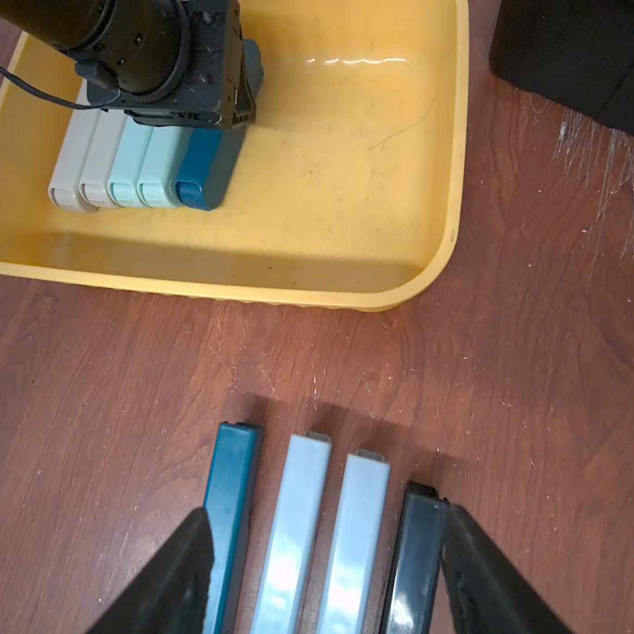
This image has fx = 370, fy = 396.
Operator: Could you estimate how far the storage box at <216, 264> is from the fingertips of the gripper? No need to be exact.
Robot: about 25 cm
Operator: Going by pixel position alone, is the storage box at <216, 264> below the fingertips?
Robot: no
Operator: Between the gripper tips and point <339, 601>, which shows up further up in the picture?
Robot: the gripper tips
